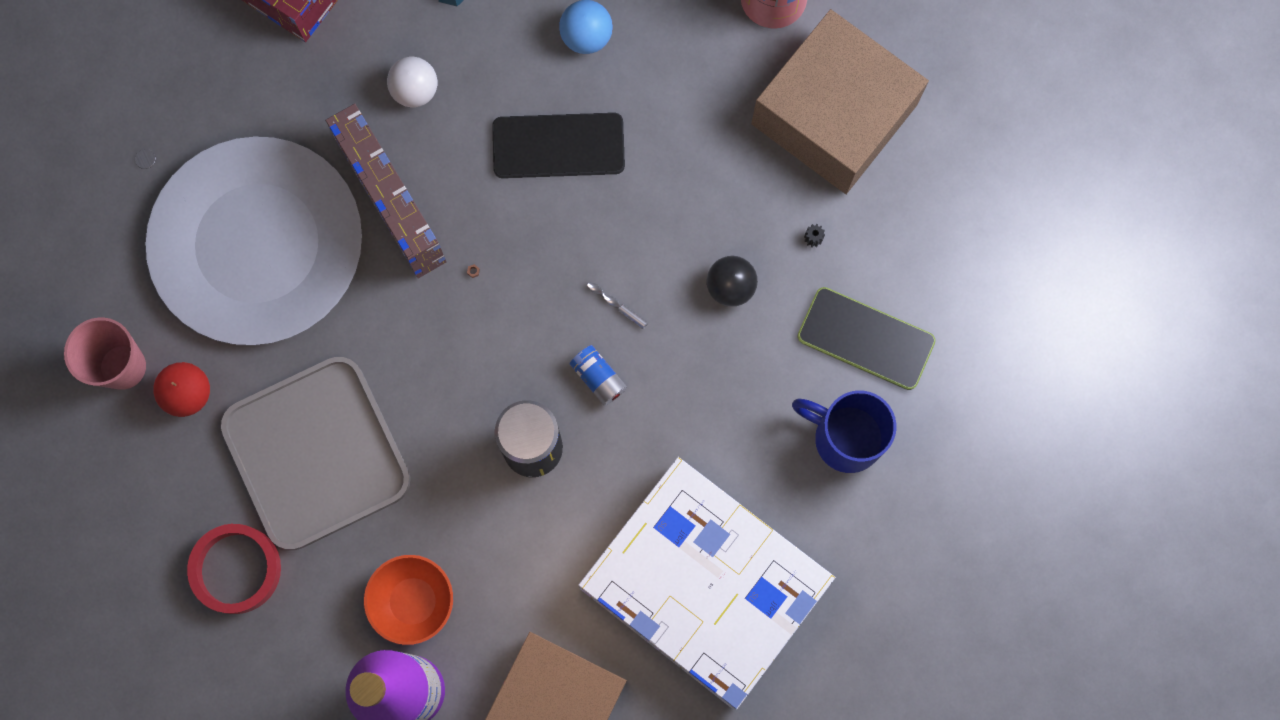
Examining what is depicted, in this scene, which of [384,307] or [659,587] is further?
[384,307]

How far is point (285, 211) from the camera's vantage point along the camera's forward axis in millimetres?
1914

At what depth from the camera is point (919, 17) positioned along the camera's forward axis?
6.457ft

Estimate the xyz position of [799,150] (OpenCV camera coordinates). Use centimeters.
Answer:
(18.0, -23.6, 190.5)

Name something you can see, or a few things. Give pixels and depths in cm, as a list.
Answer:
- box [706, 583]: 177.4 cm
- can [529, 438]: 174.5 cm

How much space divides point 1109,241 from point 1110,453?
0.795ft

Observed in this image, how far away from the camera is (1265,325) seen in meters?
1.898

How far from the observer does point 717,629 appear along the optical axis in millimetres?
1765

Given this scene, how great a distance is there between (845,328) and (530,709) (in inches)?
21.29

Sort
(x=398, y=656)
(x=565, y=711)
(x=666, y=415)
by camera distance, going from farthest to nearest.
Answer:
(x=666, y=415) → (x=565, y=711) → (x=398, y=656)

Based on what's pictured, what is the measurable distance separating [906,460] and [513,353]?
45.1 centimetres

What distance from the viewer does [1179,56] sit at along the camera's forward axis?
6.430ft

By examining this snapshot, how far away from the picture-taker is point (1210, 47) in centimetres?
196.2

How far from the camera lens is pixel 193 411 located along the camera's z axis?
1.840 m

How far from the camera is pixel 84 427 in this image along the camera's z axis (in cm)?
186.9

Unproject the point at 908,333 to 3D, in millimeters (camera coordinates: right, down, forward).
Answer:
(299, -30, 1885)

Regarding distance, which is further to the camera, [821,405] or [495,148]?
[495,148]

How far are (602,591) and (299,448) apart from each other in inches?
14.82
